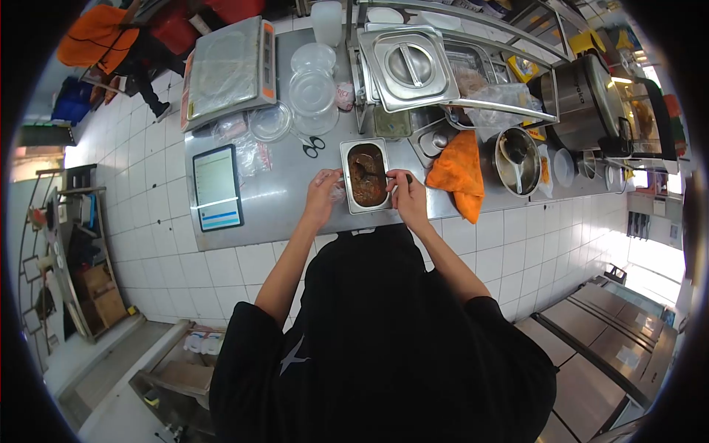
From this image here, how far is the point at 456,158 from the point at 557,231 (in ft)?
7.267

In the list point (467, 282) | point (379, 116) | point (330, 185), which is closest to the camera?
point (467, 282)

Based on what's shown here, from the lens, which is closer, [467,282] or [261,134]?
[467,282]

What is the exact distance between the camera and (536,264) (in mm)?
1701

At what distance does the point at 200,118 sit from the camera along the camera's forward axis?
0.489 m

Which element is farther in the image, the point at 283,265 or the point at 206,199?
the point at 206,199

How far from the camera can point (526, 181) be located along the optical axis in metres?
0.649

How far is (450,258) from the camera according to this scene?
43.9 cm

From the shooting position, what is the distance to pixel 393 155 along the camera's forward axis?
642 millimetres

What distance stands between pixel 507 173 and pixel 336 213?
0.626 m

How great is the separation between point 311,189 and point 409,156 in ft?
1.043

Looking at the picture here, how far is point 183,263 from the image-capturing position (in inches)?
59.38

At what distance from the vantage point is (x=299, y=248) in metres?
0.470

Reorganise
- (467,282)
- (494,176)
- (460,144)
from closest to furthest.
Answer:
(467,282), (460,144), (494,176)

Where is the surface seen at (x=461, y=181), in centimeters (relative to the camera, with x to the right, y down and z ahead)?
(30.5, -12.8, 58.0)

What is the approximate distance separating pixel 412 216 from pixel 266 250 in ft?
4.277

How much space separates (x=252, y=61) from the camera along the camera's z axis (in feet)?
1.463

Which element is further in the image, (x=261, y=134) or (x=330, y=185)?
(x=261, y=134)

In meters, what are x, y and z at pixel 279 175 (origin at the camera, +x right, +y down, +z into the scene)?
(-0.212, -0.148, 0.614)

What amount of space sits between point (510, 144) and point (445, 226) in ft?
3.269

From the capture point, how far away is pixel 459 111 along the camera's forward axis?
0.488m

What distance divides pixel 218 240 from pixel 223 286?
47.01 inches

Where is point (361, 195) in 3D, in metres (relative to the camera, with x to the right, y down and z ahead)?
(0.022, -0.086, 0.612)
